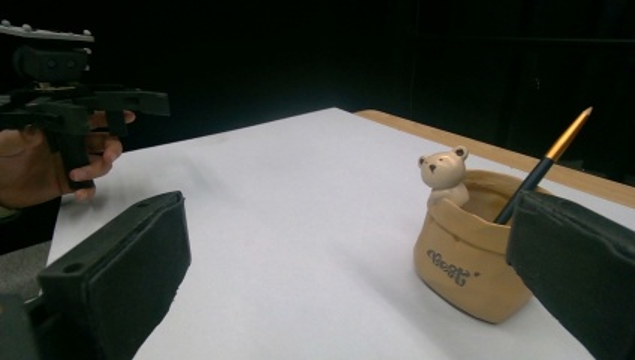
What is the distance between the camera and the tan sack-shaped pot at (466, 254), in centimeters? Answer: 20.1 cm
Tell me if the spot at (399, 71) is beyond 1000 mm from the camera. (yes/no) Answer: Yes
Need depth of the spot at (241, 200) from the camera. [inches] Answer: 14.8 in
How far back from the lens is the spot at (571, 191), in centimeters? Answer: 35.3 cm
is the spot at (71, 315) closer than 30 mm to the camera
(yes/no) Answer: No
